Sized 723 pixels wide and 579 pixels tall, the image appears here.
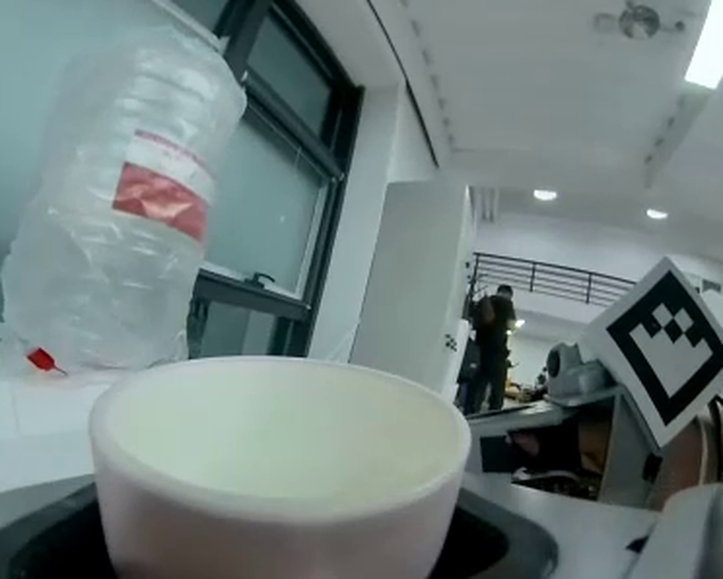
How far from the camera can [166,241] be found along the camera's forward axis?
28.6 cm

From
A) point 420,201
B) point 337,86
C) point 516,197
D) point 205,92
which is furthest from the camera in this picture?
point 516,197

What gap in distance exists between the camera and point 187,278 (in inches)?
13.17

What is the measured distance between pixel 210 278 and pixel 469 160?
256.2cm

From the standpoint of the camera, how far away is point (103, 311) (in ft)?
0.76

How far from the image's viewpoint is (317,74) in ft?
5.34

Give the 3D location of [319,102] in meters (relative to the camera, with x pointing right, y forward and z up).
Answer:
(-0.194, 1.682, 1.151)

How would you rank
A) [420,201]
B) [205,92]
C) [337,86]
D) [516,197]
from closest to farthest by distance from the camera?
[205,92] → [420,201] → [337,86] → [516,197]

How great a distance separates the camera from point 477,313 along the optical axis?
303.3 cm

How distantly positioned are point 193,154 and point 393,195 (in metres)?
1.37

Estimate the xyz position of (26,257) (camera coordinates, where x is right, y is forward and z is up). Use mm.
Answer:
(-345, 184, 51)

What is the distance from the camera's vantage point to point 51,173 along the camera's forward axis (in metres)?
0.19

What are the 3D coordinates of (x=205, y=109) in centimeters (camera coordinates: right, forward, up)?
(-17.8, 31.0, 23.4)

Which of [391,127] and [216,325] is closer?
[216,325]

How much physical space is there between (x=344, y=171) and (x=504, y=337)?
233.1 centimetres

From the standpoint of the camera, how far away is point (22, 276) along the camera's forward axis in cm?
18.3

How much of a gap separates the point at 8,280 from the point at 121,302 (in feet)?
0.51

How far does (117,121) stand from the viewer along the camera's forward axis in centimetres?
22.6

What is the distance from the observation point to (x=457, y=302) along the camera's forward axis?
1608 millimetres

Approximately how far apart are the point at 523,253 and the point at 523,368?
265.9 cm

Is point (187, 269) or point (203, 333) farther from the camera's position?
point (203, 333)

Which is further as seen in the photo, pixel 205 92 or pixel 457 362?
pixel 457 362

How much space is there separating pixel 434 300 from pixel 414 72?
4.877ft
